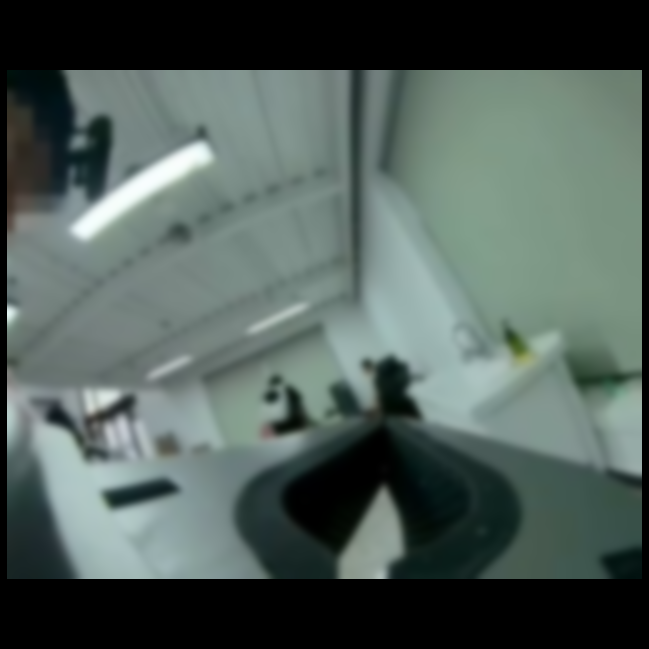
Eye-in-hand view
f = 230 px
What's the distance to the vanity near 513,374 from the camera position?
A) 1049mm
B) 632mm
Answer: B
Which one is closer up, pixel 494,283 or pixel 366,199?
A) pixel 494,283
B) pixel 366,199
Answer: A
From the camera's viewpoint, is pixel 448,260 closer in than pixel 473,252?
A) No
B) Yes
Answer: A
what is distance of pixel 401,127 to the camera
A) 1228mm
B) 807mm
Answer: A
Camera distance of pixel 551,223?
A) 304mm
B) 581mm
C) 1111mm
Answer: B
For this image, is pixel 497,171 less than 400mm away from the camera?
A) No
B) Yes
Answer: A
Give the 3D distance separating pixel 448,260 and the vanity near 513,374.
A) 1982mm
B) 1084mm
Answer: B
